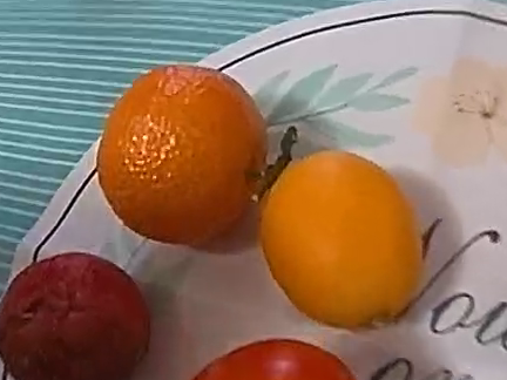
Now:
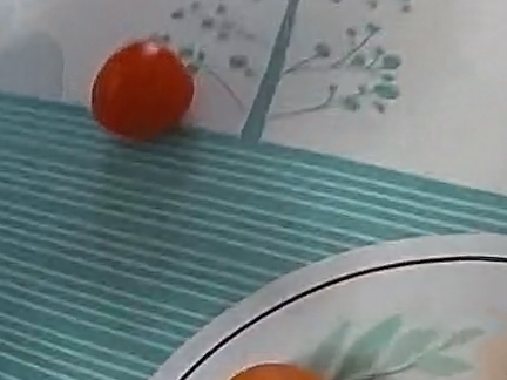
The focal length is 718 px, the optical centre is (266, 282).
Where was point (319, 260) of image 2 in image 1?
[261, 30]
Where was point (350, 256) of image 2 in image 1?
[290, 24]
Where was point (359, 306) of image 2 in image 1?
[297, 61]
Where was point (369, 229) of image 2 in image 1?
[309, 3]
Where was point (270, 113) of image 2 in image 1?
out of view
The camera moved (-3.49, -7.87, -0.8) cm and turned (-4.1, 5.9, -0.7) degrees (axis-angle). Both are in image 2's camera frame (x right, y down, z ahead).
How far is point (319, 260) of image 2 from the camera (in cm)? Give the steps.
Match in image 1: (261, 30)
Lens distortion: too large to triangulate
Depth ≈ 19.5 cm
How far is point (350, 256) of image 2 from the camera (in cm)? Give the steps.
Match in image 1: (290, 24)
Lens distortion: too large to triangulate
Depth ≈ 19.4 cm
